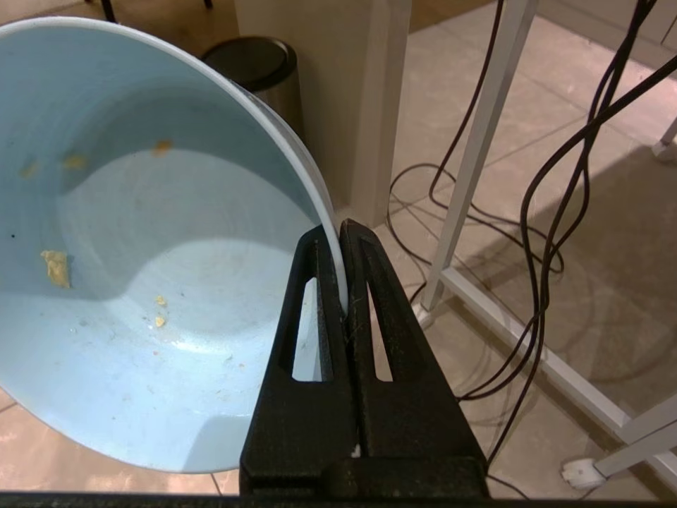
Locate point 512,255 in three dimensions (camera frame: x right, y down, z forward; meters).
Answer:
(0.358, 0.003, 0.975)

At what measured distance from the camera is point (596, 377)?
827mm

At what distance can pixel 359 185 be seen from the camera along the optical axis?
981 mm

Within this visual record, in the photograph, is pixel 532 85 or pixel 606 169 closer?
pixel 606 169

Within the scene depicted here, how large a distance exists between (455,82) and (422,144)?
0.296 meters

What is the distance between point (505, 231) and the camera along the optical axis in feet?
3.327

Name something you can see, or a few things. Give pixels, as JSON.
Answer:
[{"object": "light-blue dish", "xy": [116, 268]}]

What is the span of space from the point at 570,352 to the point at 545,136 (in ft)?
1.991

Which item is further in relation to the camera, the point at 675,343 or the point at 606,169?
the point at 606,169

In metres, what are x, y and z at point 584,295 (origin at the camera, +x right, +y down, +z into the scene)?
(0.474, 0.080, 0.921)

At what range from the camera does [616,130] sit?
1.225 m

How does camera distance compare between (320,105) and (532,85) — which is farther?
(532,85)

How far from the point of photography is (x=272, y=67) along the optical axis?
88.0 cm

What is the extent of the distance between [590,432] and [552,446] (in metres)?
0.074

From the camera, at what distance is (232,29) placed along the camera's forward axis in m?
1.665

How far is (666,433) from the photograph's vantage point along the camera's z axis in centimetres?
54.3

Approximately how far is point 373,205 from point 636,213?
0.589 metres

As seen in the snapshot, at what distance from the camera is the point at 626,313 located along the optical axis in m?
0.905
